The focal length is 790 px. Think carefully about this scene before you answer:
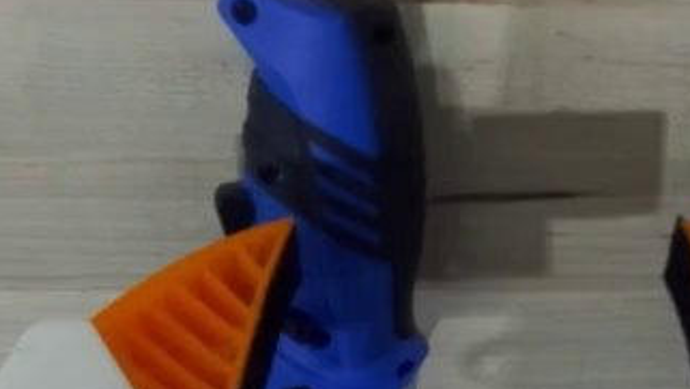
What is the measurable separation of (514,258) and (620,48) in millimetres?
69

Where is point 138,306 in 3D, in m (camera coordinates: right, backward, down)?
(-0.037, -0.150, 0.021)

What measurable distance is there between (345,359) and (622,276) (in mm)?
90

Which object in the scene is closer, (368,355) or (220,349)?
(220,349)

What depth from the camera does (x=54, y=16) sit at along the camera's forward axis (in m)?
0.22

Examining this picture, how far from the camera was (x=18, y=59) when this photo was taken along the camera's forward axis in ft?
0.74

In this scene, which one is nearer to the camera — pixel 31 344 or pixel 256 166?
pixel 31 344

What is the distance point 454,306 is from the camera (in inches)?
9.52

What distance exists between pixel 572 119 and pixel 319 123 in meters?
0.07

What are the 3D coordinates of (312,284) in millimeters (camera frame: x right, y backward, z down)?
(-8, -209, 24)

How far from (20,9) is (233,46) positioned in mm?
54

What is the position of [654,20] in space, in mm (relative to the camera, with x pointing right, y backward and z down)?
(82, -202, -47)

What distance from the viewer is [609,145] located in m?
0.22

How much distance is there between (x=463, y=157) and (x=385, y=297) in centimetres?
4.7

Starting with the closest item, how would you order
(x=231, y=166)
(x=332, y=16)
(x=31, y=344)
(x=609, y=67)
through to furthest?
(x=31, y=344) < (x=332, y=16) < (x=609, y=67) < (x=231, y=166)

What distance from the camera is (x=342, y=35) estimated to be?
185 millimetres

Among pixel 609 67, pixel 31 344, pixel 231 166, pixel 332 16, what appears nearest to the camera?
pixel 31 344

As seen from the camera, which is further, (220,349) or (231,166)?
(231,166)

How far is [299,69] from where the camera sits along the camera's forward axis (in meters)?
0.19

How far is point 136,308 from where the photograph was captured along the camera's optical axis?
0.15 metres

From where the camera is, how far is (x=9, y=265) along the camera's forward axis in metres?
0.25

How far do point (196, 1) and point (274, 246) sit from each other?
7.7 cm

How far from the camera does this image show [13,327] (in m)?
0.26
